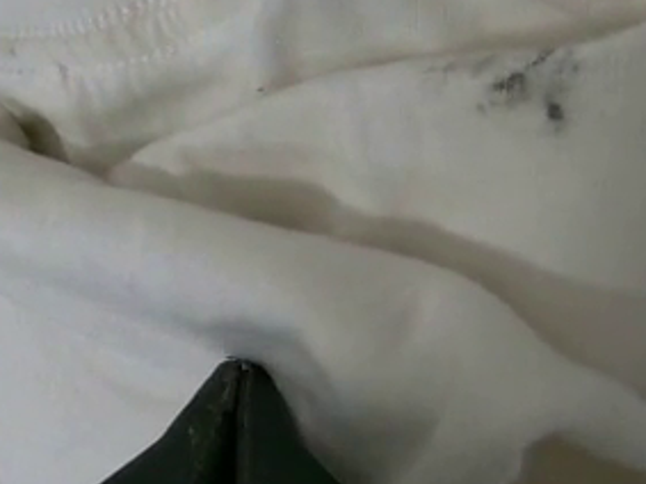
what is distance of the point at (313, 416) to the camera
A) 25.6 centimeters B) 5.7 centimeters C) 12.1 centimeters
C

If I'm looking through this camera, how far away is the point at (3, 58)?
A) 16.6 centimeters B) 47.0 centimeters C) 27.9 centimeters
A

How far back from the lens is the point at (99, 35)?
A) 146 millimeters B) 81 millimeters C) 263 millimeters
A

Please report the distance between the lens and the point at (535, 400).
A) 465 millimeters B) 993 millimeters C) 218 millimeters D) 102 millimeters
D

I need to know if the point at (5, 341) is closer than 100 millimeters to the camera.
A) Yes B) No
B

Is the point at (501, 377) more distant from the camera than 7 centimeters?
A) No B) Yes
B

